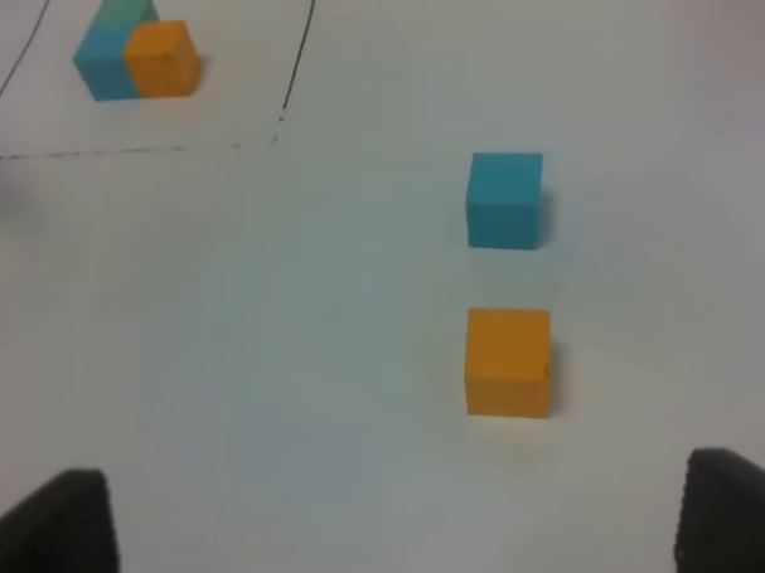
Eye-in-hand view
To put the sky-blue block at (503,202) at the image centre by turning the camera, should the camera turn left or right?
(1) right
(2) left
1
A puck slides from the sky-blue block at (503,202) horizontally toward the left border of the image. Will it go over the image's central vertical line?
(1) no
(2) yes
2
